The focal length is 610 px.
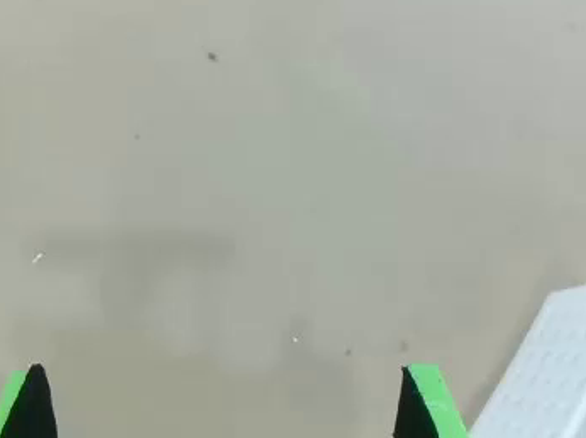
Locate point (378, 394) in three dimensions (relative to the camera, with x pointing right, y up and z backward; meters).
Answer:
(0.038, -0.077, -0.263)

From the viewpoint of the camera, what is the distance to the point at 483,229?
0.943 feet

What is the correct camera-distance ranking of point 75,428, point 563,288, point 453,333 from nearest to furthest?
1. point 75,428
2. point 453,333
3. point 563,288

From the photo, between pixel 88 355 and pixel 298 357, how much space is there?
8.7 cm

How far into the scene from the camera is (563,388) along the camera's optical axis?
0.763 ft

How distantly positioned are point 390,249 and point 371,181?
31mm

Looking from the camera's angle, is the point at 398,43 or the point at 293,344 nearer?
the point at 293,344

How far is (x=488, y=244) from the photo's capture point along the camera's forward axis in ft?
0.942

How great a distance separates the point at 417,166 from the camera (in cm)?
28.1

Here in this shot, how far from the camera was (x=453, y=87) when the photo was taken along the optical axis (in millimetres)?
292

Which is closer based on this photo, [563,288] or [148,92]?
[148,92]

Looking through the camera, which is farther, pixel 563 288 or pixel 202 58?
pixel 563 288

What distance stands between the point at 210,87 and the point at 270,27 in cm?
4.0

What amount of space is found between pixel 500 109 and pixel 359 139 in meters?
0.082

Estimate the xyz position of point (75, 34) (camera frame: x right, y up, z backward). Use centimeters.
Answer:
(-9.2, 7.9, -24.5)

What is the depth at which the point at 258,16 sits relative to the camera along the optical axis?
26.9 cm

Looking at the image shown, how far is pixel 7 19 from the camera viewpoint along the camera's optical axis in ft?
0.778

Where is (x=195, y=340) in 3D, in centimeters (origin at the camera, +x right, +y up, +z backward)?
(-3.9, -5.0, -24.4)

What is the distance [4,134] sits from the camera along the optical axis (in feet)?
0.761

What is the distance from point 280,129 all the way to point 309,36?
0.048 m

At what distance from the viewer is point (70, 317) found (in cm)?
23.2

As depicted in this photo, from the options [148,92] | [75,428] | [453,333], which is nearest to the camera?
[75,428]

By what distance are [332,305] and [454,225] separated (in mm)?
71
